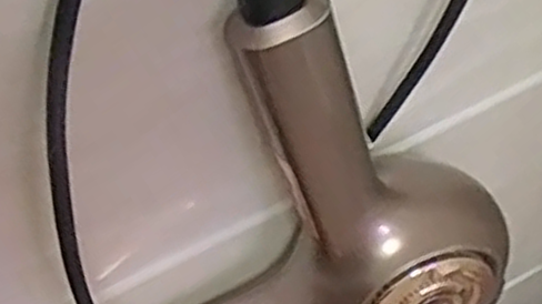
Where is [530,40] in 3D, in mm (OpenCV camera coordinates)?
(138, -59, 443)

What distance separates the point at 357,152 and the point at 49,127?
13.3 cm

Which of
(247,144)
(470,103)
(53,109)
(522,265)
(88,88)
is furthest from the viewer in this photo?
(522,265)

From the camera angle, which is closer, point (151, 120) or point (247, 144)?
point (151, 120)

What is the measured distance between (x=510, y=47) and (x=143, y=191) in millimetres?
209

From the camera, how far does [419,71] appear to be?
0.382 meters

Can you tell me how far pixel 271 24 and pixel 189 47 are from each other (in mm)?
40

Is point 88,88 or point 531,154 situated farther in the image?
point 531,154

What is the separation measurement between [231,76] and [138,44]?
5.0 cm

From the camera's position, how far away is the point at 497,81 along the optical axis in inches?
17.93

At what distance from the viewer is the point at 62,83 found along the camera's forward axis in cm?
26.9

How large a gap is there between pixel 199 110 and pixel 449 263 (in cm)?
14.1

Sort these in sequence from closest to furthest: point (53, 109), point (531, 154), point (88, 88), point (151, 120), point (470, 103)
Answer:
point (53, 109)
point (88, 88)
point (151, 120)
point (470, 103)
point (531, 154)

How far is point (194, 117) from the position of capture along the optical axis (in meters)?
0.344

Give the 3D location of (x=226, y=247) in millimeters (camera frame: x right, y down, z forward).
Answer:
(-24, 50, 427)

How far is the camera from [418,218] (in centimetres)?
38.3

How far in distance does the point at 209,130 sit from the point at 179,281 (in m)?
0.106

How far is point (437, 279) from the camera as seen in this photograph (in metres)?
0.387

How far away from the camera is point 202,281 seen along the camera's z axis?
17.11 inches

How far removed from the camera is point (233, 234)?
0.423m

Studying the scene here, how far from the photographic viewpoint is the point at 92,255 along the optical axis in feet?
1.235

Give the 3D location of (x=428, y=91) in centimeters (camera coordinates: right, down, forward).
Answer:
(8.0, -3.1, 42.3)

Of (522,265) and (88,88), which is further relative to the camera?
(522,265)
